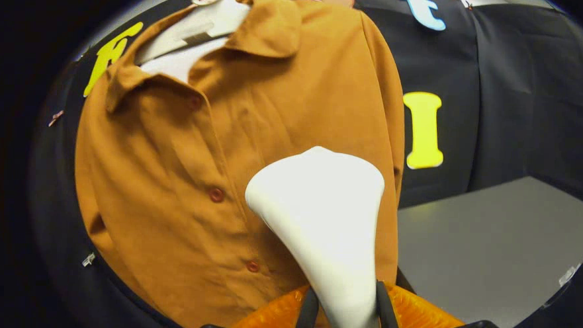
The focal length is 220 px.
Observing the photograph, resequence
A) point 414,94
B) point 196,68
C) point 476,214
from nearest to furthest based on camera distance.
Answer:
point 196,68, point 476,214, point 414,94

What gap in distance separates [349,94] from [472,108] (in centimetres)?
85.6

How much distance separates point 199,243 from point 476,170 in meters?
1.05

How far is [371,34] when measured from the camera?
19.3cm

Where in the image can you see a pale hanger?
(210, 13)

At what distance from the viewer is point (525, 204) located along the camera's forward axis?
23.6 cm

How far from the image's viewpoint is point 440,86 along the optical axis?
0.63m

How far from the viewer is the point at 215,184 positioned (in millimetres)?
191

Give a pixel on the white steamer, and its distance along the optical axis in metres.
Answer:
[323, 225], 0.123 metres

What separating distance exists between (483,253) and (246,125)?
34.4 cm

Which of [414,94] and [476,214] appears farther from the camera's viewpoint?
[414,94]

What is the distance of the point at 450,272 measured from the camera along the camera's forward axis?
0.581ft

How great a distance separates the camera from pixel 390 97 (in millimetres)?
201

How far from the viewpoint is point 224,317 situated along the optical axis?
209 mm

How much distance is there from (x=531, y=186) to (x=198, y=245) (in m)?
0.69

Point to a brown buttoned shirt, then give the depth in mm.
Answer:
(184, 164), 186 mm

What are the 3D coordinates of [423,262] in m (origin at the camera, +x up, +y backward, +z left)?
(-0.144, -0.211, -0.164)

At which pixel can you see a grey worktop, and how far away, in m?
(501, 245), 0.181 m

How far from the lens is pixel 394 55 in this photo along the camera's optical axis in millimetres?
601

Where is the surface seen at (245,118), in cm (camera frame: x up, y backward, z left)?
(4.7, -18.9, 4.3)

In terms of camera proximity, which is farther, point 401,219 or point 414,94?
point 414,94
